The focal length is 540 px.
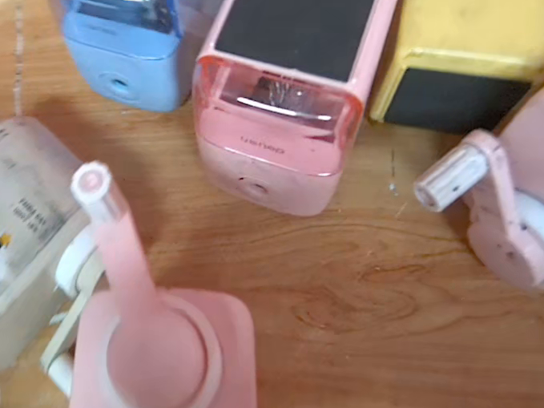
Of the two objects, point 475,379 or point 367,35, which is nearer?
point 367,35

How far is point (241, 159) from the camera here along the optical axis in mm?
205

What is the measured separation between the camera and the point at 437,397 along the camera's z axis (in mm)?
221

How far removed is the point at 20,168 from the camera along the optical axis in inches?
7.78

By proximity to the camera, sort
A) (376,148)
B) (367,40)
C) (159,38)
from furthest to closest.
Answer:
(376,148) > (159,38) > (367,40)

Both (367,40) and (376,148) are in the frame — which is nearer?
(367,40)

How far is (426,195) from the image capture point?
7.43 inches

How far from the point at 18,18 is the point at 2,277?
0.546ft

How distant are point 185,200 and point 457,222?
4.34 inches

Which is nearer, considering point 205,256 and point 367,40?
point 367,40

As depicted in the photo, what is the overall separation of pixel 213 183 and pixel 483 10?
0.113 m

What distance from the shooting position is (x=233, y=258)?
0.775 ft

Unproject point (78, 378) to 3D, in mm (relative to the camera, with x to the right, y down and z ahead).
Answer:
(-59, 50, 155)

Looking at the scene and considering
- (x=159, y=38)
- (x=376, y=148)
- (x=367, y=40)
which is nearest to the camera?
(x=367, y=40)

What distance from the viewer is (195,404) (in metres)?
0.148

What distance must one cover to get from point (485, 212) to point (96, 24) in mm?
157

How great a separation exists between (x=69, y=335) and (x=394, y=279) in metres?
0.132

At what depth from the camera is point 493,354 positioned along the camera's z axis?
0.745 ft

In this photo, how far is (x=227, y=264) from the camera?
0.235 metres

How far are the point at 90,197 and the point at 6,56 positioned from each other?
17.9 centimetres

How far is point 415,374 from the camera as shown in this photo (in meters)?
0.223

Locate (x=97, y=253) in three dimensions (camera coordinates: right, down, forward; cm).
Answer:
(-6.7, 1.8, 19.6)

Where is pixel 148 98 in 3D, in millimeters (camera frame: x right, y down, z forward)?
(-59, -46, 244)
